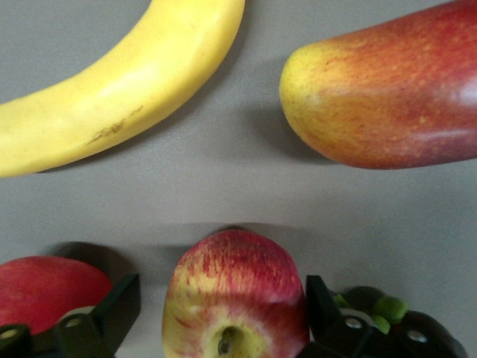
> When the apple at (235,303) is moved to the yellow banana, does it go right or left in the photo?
left
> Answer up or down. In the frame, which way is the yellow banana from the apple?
up
